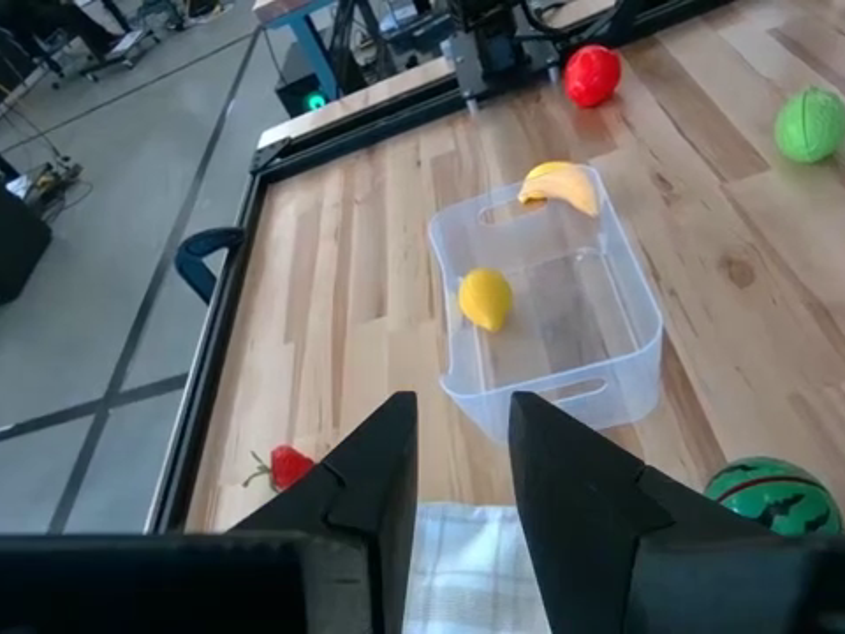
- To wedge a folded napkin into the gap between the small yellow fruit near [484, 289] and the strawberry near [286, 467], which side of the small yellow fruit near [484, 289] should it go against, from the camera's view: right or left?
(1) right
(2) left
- 2
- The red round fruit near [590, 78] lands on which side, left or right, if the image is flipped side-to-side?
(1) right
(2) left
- 2
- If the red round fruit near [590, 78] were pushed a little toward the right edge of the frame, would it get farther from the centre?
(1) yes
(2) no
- 1
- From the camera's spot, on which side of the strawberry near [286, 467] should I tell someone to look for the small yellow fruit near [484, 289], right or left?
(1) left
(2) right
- 2
